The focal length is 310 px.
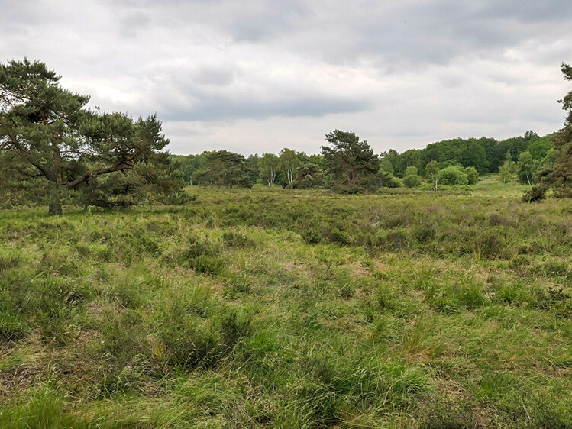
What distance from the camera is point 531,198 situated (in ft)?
73.5

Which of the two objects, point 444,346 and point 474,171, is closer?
point 444,346

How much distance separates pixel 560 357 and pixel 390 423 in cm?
248

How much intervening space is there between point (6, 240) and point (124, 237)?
336 cm

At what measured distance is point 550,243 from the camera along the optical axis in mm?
9210

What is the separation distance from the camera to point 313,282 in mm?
6349

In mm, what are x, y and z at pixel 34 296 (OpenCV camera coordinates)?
(-3601, 1175, 4305)

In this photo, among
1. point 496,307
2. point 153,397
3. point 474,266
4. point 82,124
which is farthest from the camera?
point 82,124

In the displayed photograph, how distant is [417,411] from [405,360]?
36.6 inches

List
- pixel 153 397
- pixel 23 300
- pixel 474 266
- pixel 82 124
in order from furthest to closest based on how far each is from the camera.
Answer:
pixel 82 124 > pixel 474 266 > pixel 23 300 > pixel 153 397

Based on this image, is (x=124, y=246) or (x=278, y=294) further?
(x=124, y=246)

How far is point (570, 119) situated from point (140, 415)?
1234 inches

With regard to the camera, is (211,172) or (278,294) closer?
(278,294)

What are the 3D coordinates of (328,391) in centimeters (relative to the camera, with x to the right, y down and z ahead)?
(38, 164, 289)

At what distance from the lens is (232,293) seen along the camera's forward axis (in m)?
5.57

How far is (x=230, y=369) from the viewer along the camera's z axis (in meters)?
3.20

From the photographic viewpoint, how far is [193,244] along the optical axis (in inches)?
325

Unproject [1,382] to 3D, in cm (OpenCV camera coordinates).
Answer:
(-270, 158, 283)

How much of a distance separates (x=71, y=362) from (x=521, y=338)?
5.36 metres

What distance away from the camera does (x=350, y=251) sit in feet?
30.8

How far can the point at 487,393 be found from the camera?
9.78 feet

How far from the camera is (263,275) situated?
663 cm

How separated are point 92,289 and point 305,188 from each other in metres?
52.4
